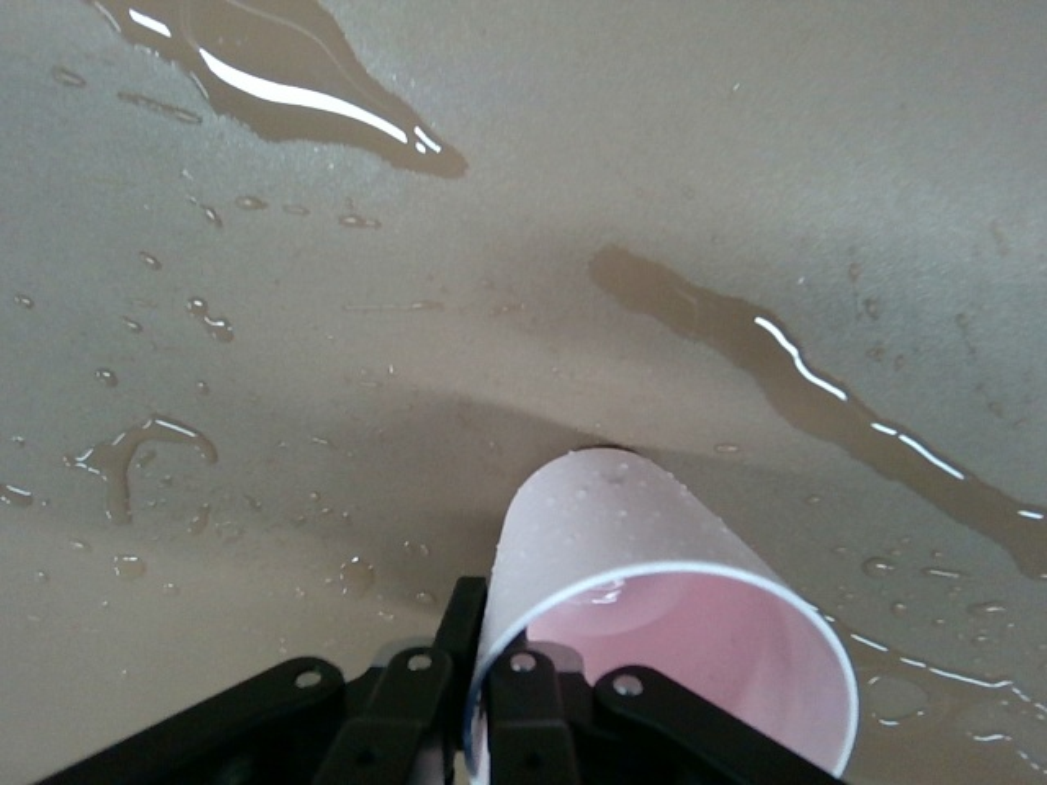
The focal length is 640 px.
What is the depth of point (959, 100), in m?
0.161
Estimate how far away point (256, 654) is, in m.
0.224
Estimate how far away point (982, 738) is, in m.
0.221
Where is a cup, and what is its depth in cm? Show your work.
Pixel: (615, 568)
Endpoints: (485, 616), (814, 609)
Size in pixels = sqrt((814 - 485)^2 + (616 - 609)^2) = 329 px
Physical size ≈ 6.7 cm
Distance from the camera = focal length * physical size / size in pixels = 640 * 6.7 / 329 = 13.0 cm
